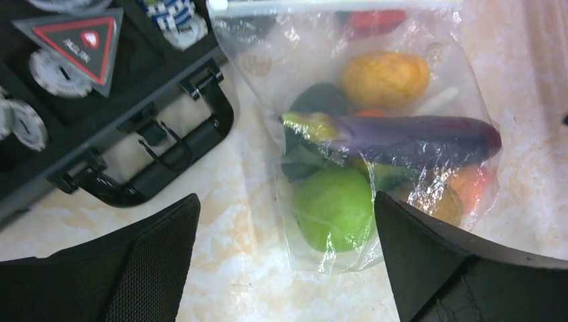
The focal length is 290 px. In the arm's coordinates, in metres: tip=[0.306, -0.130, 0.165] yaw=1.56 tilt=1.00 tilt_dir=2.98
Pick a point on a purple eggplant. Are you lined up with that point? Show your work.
Purple eggplant: at (415, 139)
Going straight down, the gripper lands at: (254, 196)
Offset right in the picture ≈ 0.117 m
Offset up in the picture ≈ 0.046 m
Picture right, in the arm's axes = (cos(yaw), sin(yaw)) = (cos(1.56), sin(1.56)) = (0.011, 1.000)
Picture up, in the arm's axes = (-sin(yaw), cos(yaw)) = (-1.000, 0.011)
Move = offset right · picture right + offset up · picture up = 0.117 · (0.011, 1.000) + 0.046 · (-1.000, 0.011) = (-0.045, 0.118) m
Target = tip + move = (0.306, -0.130) + (-0.045, 0.118) = (0.261, -0.012) m
Distance to move = √((-0.045)² + 0.118²) = 0.126 m
Lined up (within 0.02 m)? 0.126 ≥ 0.02, so no
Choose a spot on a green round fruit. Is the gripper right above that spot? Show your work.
Green round fruit: at (332, 208)
Going straight down, the gripper lands at: (254, 196)
Offset right in the picture ≈ 0.054 m
Offset up in the picture ≈ -0.009 m
Picture right, in the arm's axes = (cos(yaw), sin(yaw)) = (cos(1.56), sin(1.56)) = (0.011, 1.000)
Picture up, in the arm's axes = (-sin(yaw), cos(yaw)) = (-1.000, 0.011)
Move = offset right · picture right + offset up · picture up = 0.054 · (0.011, 1.000) + (-0.009) · (-1.000, 0.011) = (0.010, 0.054) m
Target = tip + move = (0.306, -0.130) + (0.010, 0.054) = (0.316, -0.076) m
Distance to move = √(0.010² + 0.054²) = 0.055 m
Lined up (within 0.02 m)? 0.055 ≥ 0.02, so no
